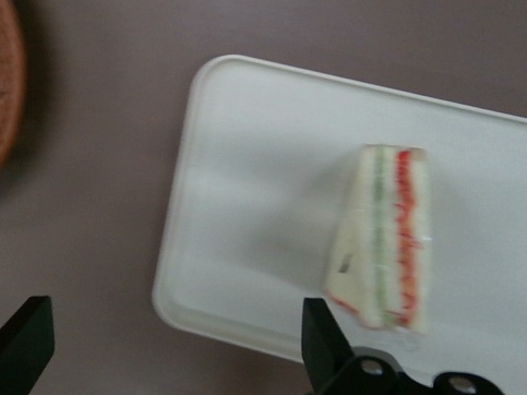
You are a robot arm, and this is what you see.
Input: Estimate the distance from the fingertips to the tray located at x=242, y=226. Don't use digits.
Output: Twenty-three centimetres
